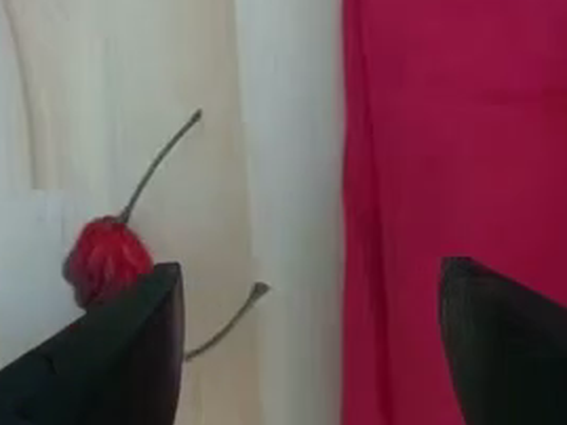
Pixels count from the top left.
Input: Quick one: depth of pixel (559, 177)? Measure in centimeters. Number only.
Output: 18.0
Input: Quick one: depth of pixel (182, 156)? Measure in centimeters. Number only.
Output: 17.3
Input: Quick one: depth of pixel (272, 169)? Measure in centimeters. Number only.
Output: 17.6
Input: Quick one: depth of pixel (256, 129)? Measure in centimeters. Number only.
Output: 17.7
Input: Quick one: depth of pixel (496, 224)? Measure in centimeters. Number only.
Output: 17.3
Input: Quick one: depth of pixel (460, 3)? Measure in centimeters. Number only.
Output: 17.9
